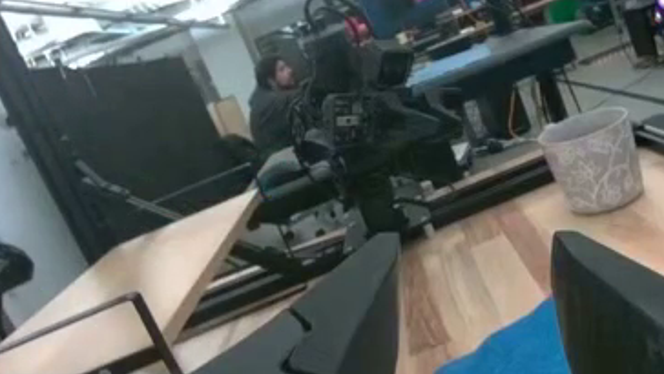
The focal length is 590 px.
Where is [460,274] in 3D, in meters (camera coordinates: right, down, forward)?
(0.141, 0.095, 0.636)

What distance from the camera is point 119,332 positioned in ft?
1.386

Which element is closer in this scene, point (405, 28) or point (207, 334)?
point (207, 334)

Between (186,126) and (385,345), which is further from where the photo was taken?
(186,126)

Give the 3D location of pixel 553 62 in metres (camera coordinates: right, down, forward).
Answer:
(0.448, -0.251, 1.135)

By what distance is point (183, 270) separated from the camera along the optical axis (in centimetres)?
53.0

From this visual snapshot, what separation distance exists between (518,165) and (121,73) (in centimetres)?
391.4

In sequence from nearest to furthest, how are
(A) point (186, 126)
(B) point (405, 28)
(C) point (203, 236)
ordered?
(C) point (203, 236), (B) point (405, 28), (A) point (186, 126)

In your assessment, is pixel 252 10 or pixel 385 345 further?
pixel 252 10

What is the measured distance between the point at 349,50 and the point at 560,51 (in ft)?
2.076

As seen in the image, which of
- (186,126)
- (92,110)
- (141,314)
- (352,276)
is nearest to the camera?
(352,276)

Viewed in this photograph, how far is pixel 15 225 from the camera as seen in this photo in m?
4.237

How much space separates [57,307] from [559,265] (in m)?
0.591

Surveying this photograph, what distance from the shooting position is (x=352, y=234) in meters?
0.828

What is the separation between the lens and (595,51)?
5.375 m

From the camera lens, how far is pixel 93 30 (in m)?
4.444

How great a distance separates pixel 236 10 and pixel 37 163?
13.578 feet

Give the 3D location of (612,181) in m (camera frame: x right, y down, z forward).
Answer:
(0.299, -0.005, 0.598)

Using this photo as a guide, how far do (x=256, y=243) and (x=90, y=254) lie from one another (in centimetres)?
20.9

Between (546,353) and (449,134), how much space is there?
29.0 cm

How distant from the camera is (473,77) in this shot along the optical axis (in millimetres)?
1115

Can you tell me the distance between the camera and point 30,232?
14.071 feet

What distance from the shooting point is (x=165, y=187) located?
14.239 feet
